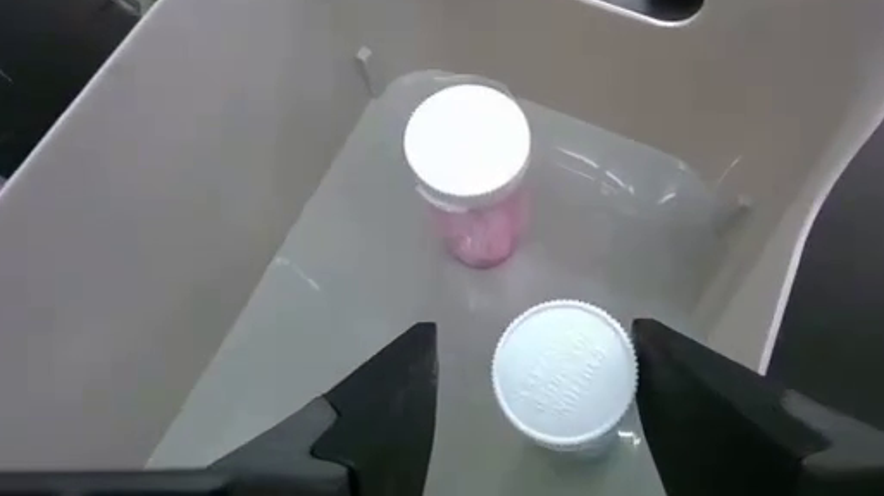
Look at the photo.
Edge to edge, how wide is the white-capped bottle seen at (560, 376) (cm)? Approx. 2.5 centimetres.
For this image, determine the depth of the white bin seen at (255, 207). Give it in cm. Approx. 15.6 centimetres.
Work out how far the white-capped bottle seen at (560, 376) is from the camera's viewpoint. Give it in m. Approx. 0.098 metres.
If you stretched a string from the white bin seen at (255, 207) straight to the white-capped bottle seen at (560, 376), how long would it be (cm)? Approx. 10.3 centimetres.
